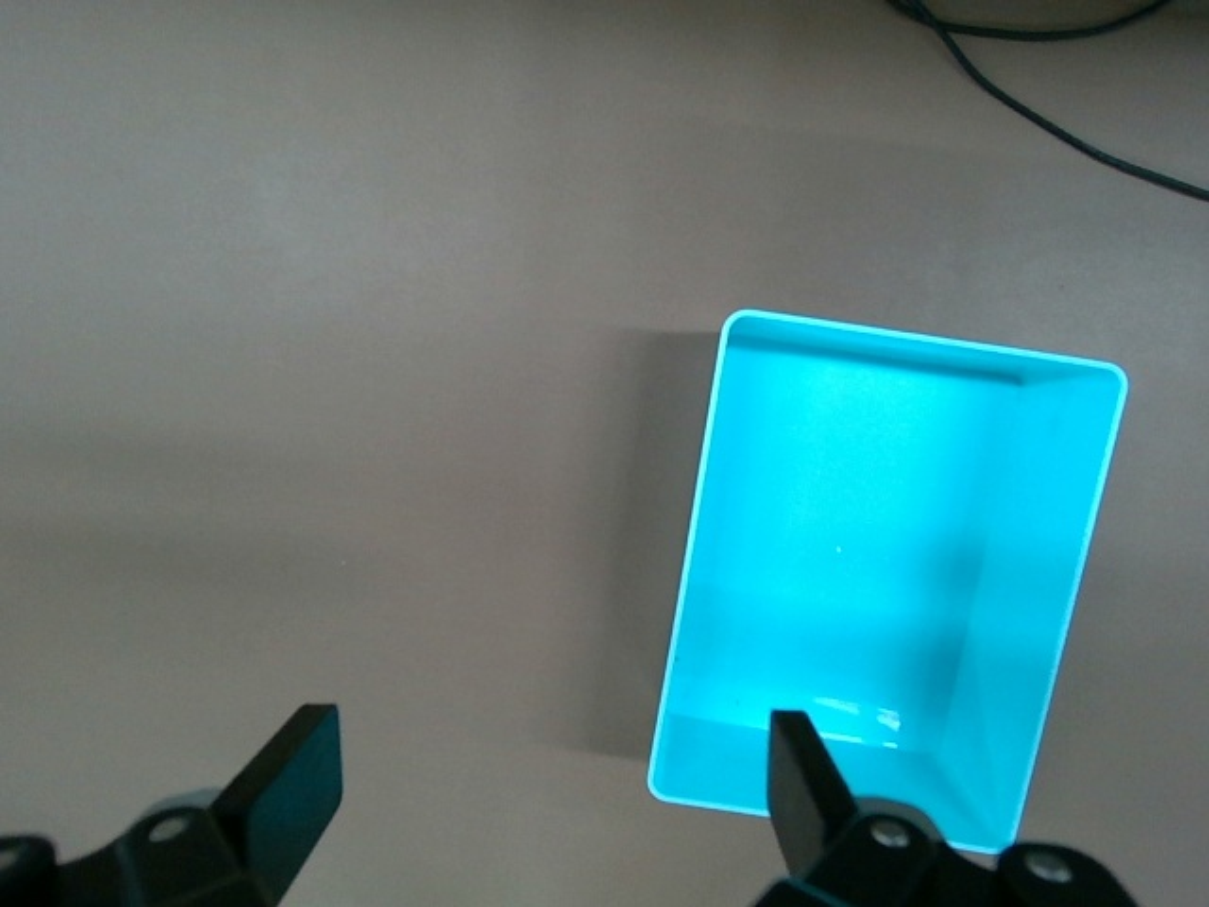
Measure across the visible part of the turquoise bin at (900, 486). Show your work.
True size: about 24.5 cm
Edges: (687, 548), (1069, 612)
Size in the image = sqrt((1069 - 687)^2 + (612 - 548)^2) = 387 px
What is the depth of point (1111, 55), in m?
0.482
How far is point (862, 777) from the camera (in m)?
0.512
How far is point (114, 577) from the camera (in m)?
0.568
